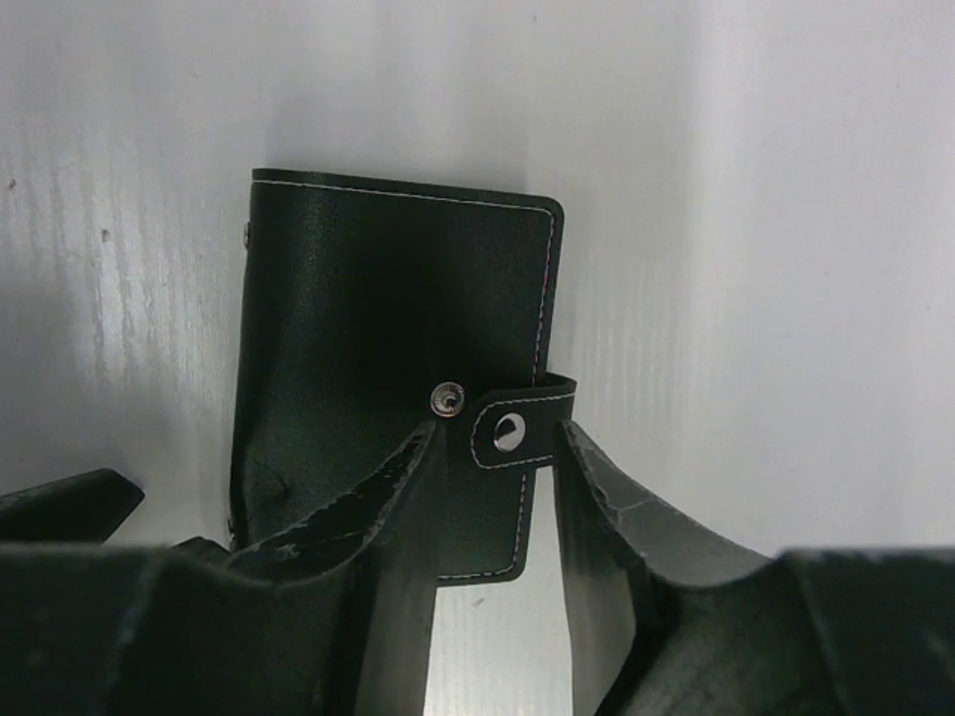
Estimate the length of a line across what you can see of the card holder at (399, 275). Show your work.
Real size ~ 8.3 cm
Edge pixels: (240, 365), (571, 395)
Size in the image = sqrt((571 - 240)**2 + (395 - 365)**2) = 332 px
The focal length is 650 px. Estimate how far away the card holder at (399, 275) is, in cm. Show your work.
Depth = focal length * real size / size in the image = 650 * 8.3 / 332 = 16.3 cm
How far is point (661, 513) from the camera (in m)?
0.09
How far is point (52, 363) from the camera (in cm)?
15.3
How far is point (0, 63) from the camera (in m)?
0.14
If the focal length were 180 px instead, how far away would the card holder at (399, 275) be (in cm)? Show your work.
Depth = focal length * real size / size in the image = 180 * 8.3 / 332 = 4.5 cm
